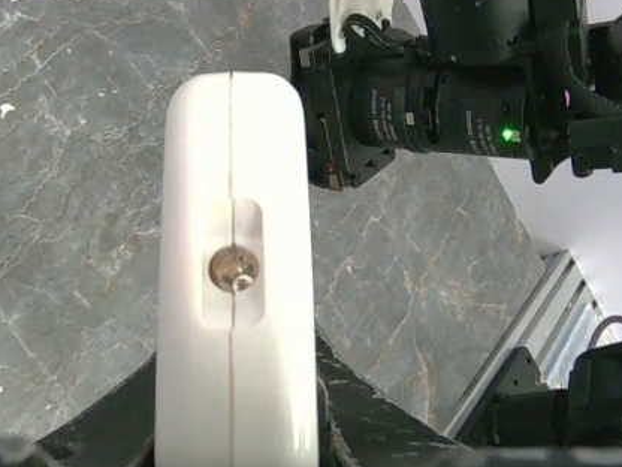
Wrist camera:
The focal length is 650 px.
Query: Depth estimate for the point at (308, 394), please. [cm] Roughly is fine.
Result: 7 centimetres
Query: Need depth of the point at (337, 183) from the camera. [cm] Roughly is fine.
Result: 41 centimetres
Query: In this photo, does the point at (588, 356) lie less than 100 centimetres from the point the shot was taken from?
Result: yes
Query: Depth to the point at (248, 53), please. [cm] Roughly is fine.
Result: 51 centimetres
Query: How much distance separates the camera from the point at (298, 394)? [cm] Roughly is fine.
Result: 7 centimetres
